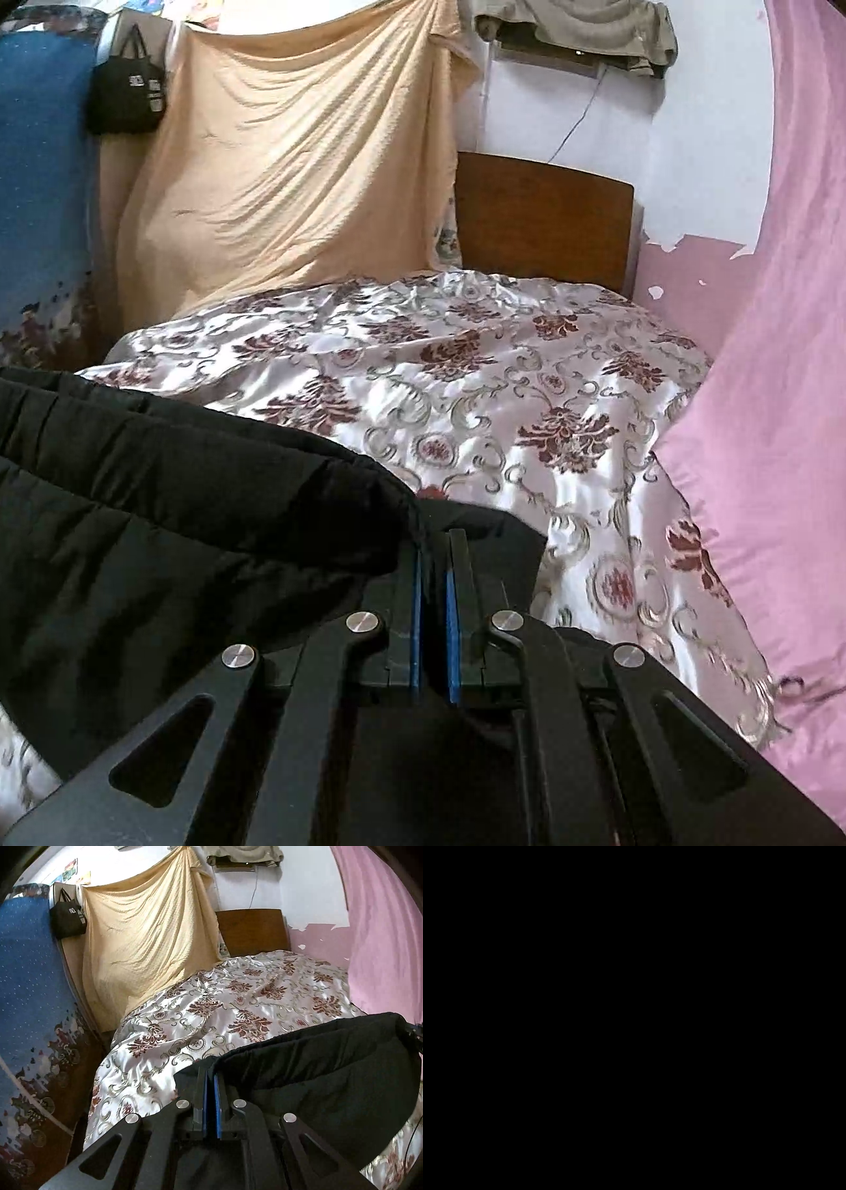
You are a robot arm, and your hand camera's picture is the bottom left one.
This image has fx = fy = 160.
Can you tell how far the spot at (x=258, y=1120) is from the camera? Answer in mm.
62
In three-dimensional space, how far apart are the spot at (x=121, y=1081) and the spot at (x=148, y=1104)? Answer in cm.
12.8
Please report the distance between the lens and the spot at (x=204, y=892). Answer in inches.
42.9
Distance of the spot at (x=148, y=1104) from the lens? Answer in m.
0.334
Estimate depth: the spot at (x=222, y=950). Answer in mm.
1388
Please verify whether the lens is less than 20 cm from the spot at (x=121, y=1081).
nope
